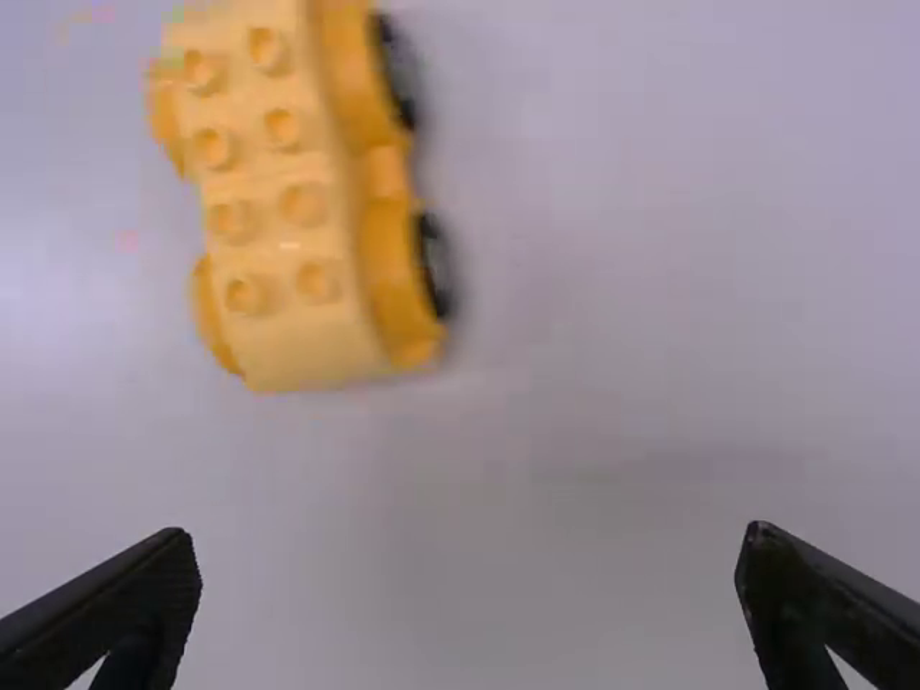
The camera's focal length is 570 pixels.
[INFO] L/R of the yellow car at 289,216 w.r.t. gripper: left
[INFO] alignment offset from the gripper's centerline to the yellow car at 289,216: left: 3.7 centimeters / up: 4.7 centimeters
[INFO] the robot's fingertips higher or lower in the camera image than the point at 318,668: higher
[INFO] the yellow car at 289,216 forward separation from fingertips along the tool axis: 4.7 centimeters
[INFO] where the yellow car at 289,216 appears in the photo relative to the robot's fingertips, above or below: above
